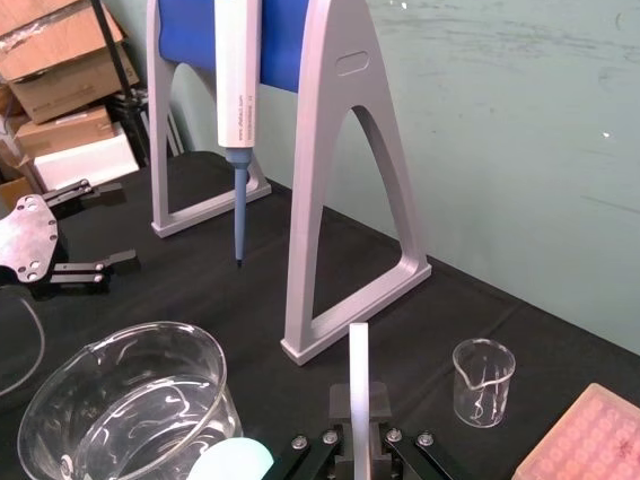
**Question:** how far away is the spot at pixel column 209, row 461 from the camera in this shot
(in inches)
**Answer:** About 7 inches

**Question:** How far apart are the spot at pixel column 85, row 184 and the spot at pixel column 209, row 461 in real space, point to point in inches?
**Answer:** About 12 inches

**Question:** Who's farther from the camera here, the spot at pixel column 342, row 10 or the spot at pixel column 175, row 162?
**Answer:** The spot at pixel column 175, row 162

